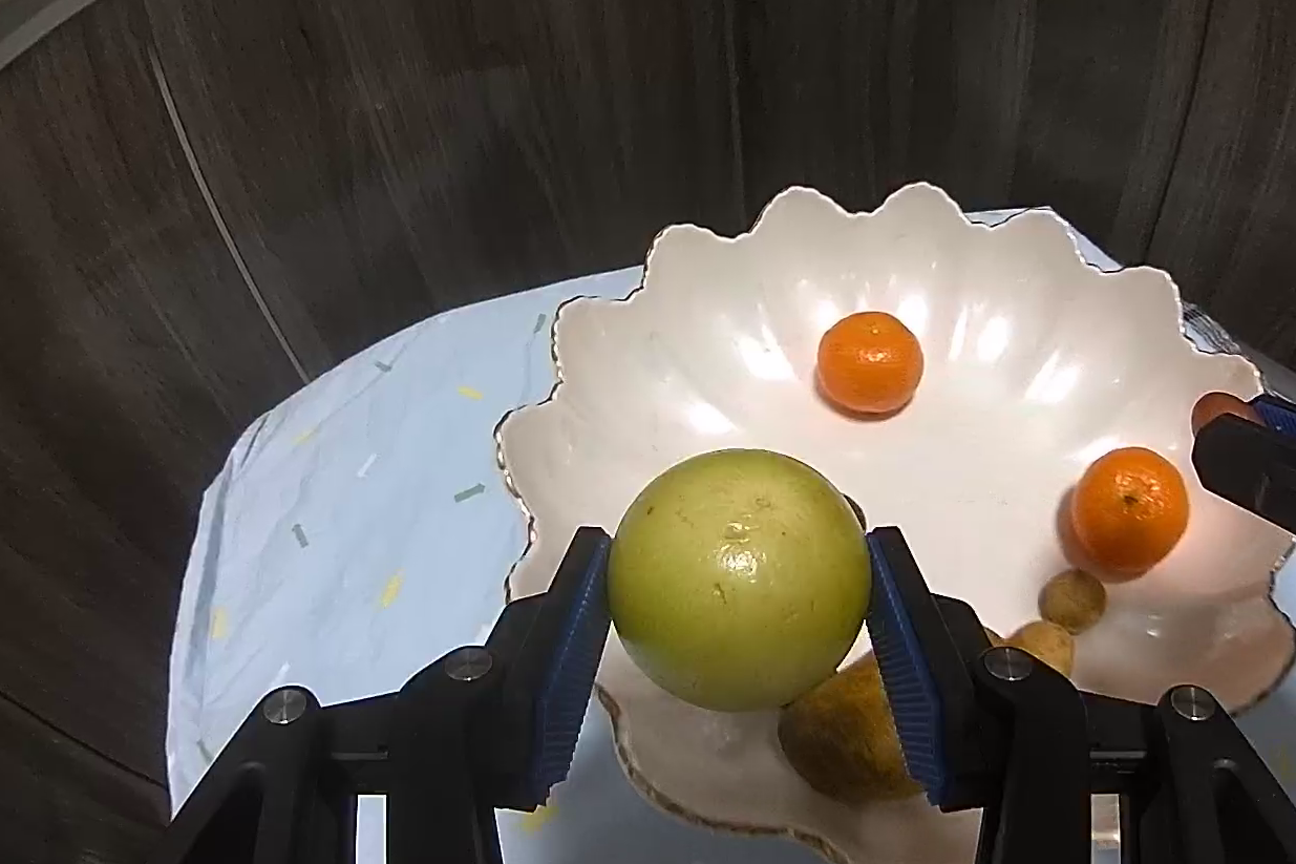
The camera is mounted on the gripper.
Width-wise, the large green round fruit at [741, 575] comes in at 1.7in.
The large green round fruit at [741, 575] and the white scalloped bowl at [1056, 362] differ in depth, and the closer of them is the large green round fruit.
